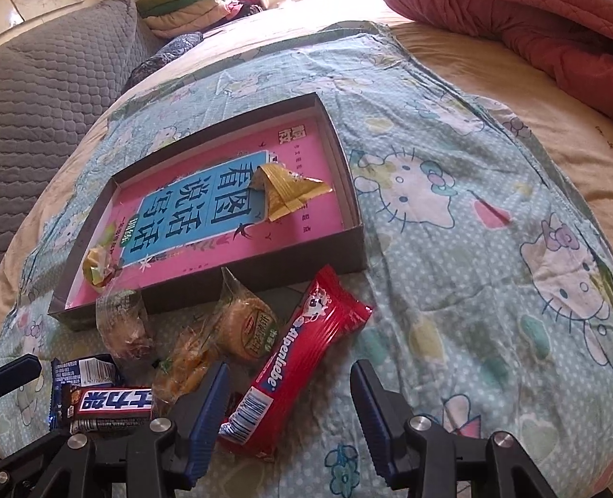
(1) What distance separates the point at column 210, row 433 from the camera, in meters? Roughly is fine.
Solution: 0.08 meters
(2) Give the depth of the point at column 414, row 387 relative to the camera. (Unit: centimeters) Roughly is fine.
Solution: 13 centimeters
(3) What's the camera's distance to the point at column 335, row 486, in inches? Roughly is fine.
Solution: 4 inches
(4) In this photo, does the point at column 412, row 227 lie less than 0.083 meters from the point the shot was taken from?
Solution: nope
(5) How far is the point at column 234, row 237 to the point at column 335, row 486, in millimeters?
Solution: 188 millimeters
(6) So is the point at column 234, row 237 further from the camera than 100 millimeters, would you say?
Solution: yep
